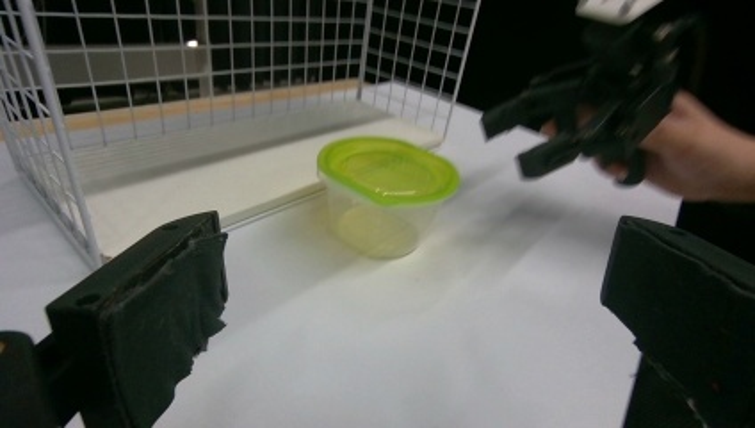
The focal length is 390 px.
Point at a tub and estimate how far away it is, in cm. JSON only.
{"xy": [387, 195], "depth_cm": 25.3}
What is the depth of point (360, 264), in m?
0.285
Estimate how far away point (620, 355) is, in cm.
24.9
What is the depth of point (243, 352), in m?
0.209
